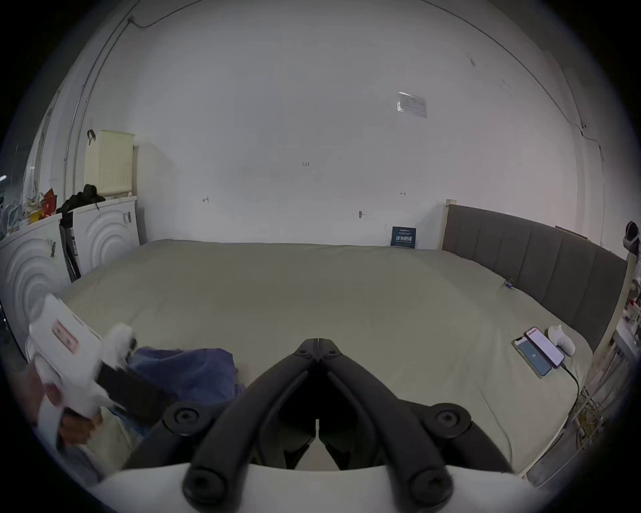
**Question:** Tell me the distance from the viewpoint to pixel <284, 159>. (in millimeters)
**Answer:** 988 mm

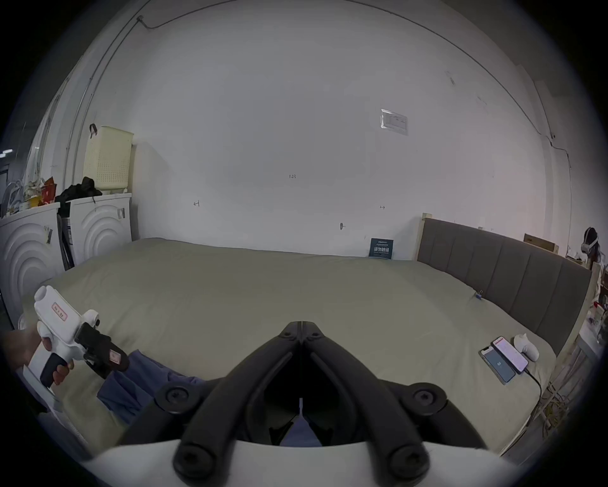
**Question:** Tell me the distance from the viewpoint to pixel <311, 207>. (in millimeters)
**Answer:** 1097 mm

